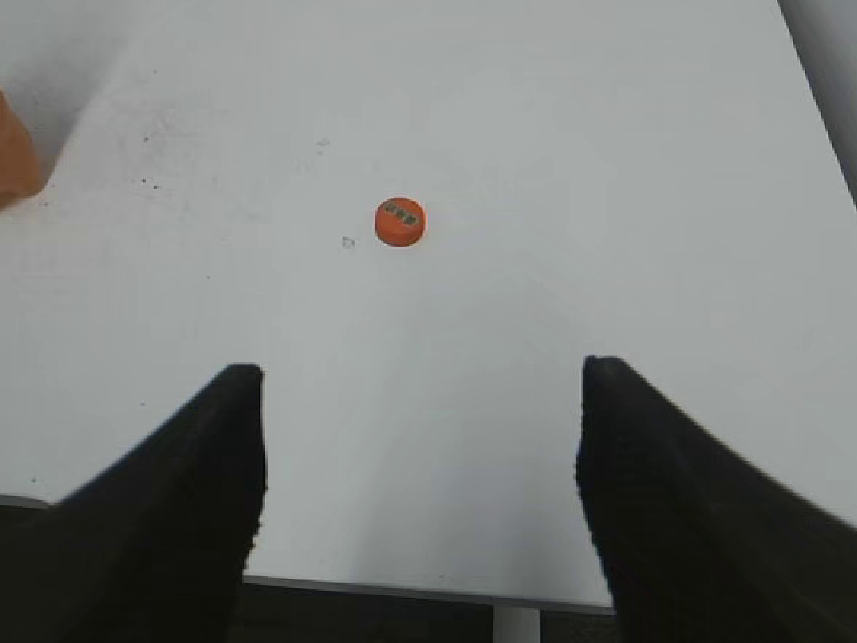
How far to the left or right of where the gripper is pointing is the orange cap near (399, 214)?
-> left: 0.4 inches
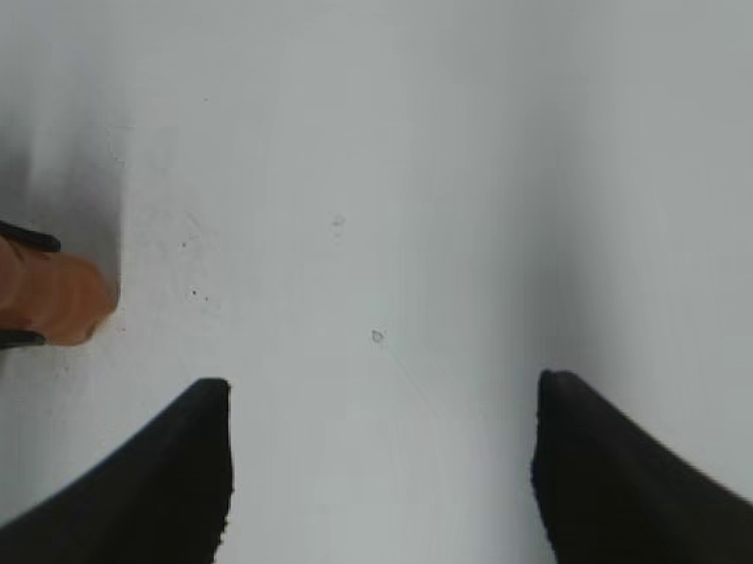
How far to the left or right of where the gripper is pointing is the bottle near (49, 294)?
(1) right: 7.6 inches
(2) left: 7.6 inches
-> 2
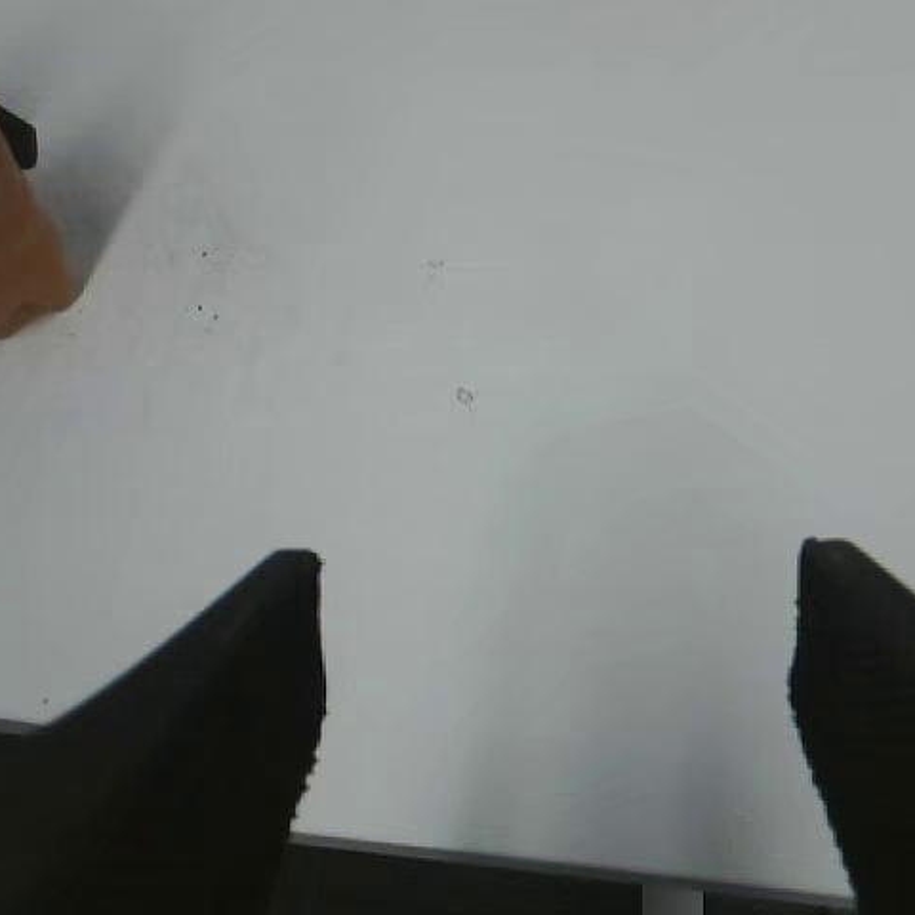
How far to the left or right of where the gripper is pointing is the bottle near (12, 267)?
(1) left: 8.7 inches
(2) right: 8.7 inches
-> 1
